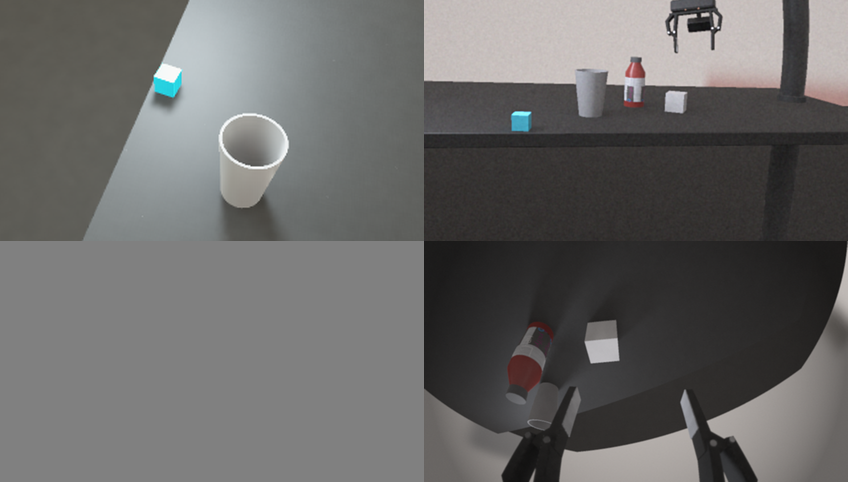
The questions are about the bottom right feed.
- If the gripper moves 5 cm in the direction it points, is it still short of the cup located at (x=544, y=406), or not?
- yes
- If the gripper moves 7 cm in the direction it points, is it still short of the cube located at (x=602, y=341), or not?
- yes
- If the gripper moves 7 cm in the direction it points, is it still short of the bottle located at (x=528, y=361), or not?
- no
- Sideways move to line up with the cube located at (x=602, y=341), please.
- Estimate: 4.3 cm to the left.
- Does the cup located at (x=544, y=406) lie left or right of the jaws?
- From what I can see, left.
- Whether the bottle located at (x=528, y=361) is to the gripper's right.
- no
